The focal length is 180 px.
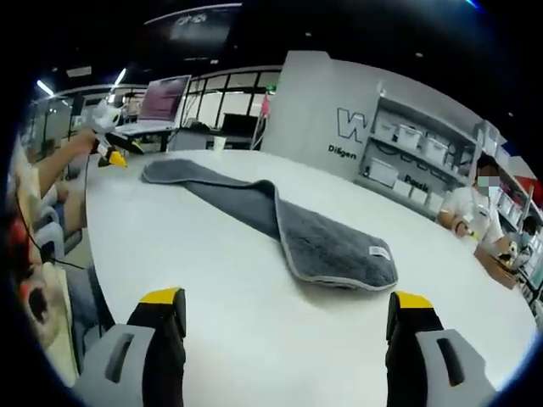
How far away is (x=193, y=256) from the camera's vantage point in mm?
210

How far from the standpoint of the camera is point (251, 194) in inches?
17.14

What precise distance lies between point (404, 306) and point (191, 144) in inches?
104.69

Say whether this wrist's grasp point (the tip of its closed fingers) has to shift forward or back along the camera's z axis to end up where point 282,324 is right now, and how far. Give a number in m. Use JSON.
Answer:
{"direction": "forward", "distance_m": 0.028}

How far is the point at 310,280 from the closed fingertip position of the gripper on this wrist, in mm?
85

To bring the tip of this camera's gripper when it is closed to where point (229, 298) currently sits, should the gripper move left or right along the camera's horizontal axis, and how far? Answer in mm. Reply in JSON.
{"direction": "left", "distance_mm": 66}

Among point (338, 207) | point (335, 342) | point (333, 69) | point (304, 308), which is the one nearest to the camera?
point (335, 342)

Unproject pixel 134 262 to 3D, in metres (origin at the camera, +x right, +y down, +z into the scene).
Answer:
(-0.182, 0.064, 0.161)

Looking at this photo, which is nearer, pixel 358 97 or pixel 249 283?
pixel 249 283

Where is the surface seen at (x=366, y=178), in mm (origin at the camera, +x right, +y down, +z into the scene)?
(1079, -411, 2074)

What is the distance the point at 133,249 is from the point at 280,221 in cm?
24.6

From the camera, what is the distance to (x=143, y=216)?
0.810 feet

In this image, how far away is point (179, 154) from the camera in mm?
715

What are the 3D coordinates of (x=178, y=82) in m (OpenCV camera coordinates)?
(-0.450, -0.564, 0.538)

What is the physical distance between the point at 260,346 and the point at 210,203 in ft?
0.971

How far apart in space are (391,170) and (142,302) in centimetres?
249.7

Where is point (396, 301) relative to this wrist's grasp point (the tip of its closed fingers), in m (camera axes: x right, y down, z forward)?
(0.057, -0.002, -0.047)

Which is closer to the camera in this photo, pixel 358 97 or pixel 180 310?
pixel 180 310

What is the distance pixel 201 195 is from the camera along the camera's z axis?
1.216 ft

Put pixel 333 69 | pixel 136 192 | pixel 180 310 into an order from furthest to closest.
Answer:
pixel 333 69 → pixel 136 192 → pixel 180 310

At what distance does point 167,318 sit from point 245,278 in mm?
144

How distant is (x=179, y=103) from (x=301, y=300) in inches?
32.08

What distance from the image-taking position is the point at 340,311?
183 mm

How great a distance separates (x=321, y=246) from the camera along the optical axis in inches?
11.18

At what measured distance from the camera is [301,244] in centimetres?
27.8

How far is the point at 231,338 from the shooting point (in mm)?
127

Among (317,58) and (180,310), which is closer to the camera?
(180,310)
